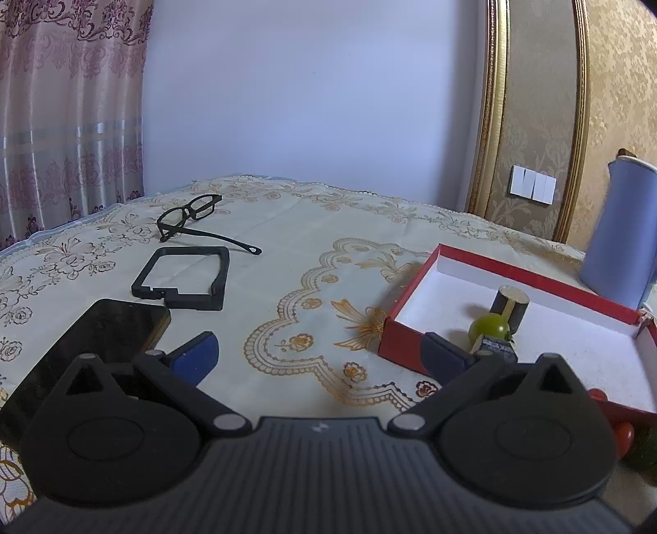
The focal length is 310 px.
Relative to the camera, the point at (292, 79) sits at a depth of 0.865 m.
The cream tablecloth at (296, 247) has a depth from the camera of 0.382 m.
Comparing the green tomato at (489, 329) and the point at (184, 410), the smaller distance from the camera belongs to the point at (184, 410).
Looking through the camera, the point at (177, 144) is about 1.009 m away.
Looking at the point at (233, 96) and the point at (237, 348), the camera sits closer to the point at (237, 348).
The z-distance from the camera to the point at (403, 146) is 0.893 m.
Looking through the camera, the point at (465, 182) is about 0.851 m away.
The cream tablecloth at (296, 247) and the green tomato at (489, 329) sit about 0.249 m from each other.
